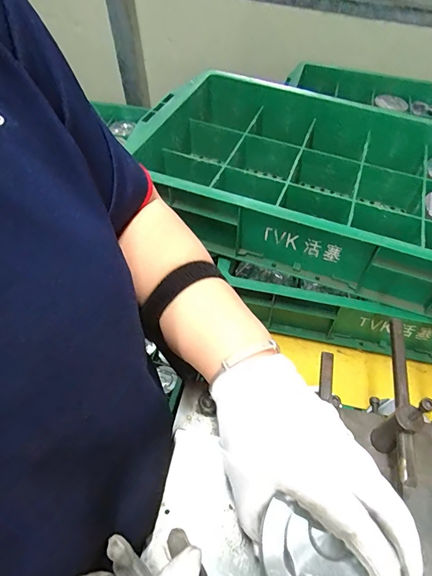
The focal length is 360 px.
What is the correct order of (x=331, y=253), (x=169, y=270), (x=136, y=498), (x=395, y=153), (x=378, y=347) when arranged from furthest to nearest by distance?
(x=395, y=153) → (x=378, y=347) → (x=331, y=253) → (x=169, y=270) → (x=136, y=498)

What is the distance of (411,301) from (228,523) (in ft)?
1.09

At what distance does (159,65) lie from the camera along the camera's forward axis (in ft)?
4.31

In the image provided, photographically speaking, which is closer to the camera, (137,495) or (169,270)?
(137,495)

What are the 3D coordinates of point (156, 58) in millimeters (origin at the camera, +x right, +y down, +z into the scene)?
(-200, -797, 1308)

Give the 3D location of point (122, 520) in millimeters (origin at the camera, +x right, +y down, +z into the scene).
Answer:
(-62, 157, 246)

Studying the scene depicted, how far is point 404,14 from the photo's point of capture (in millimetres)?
991

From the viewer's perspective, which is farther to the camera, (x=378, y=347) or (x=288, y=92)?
(x=288, y=92)

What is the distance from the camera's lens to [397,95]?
922mm

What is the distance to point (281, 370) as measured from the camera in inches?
10.29

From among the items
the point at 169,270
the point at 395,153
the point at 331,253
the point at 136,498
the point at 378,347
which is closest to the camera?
the point at 136,498

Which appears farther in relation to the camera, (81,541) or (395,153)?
(395,153)

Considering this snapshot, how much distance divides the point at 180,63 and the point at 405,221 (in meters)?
1.17

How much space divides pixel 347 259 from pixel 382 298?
2.94 inches

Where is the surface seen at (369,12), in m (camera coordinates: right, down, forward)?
(0.448, -0.796, 1.027)

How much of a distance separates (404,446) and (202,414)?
0.17 metres

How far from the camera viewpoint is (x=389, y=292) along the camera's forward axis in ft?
1.43

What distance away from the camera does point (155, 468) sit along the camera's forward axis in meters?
0.28

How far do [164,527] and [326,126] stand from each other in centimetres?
61.1

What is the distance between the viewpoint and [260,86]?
0.62 metres

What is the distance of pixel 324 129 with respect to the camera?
61.2cm

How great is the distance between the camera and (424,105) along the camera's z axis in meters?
0.91

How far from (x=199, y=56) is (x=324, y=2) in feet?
1.62
